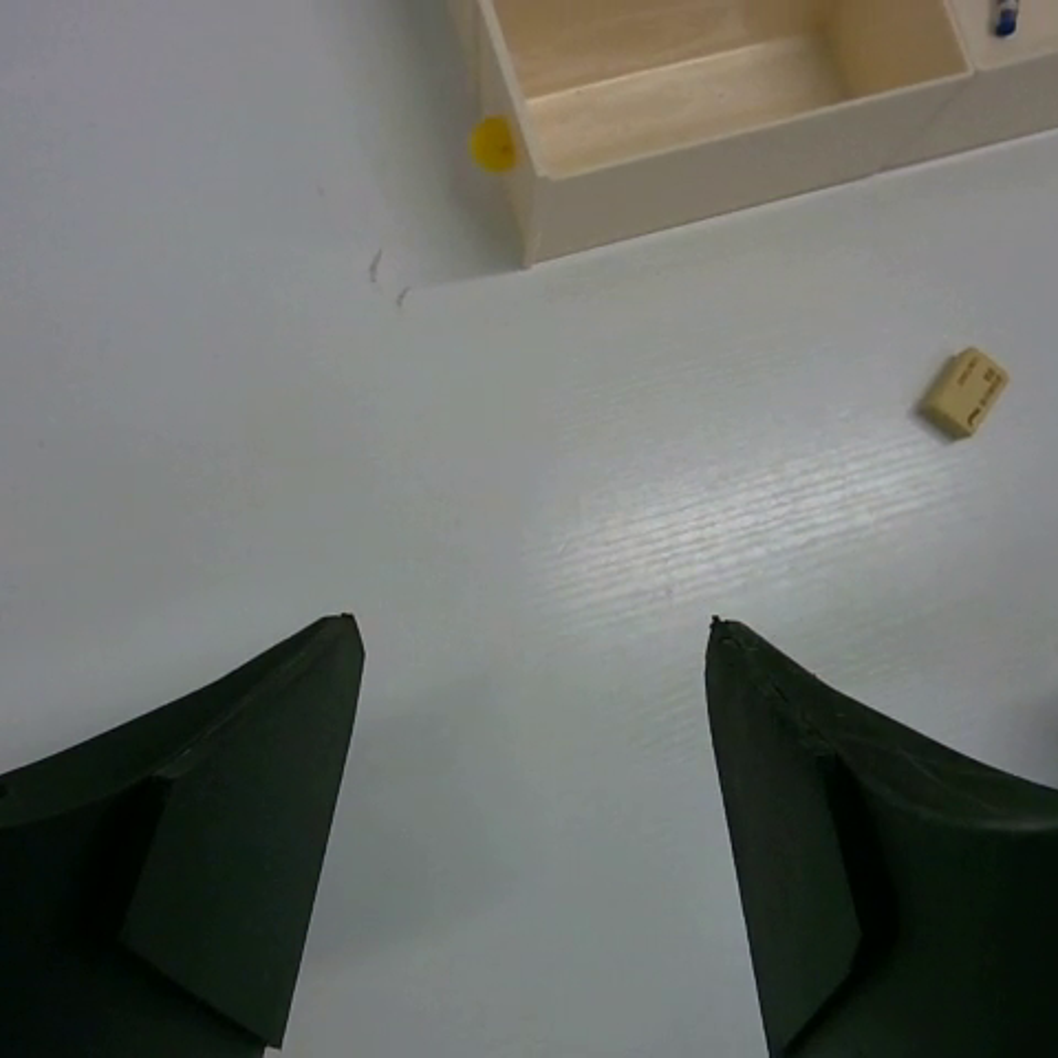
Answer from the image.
depth of the tan eraser block: 36 cm.
the tan eraser block max extent: 4 cm.
